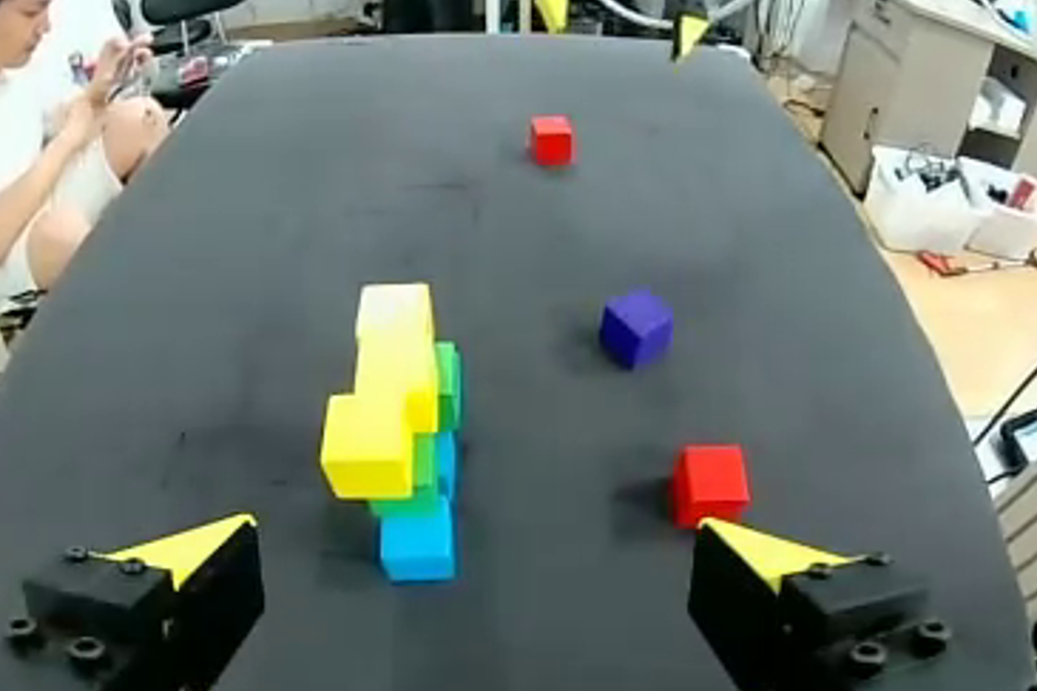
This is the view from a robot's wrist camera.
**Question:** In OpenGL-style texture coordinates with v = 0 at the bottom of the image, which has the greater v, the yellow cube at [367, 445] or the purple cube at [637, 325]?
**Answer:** the purple cube

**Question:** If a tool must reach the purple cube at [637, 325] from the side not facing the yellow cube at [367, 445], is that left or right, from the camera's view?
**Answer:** right

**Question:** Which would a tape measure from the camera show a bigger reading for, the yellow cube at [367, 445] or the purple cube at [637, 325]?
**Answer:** the purple cube

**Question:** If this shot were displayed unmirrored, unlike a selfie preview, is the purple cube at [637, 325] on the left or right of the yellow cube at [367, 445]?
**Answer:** right

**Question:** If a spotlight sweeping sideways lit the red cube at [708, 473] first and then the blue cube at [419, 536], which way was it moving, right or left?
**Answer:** left

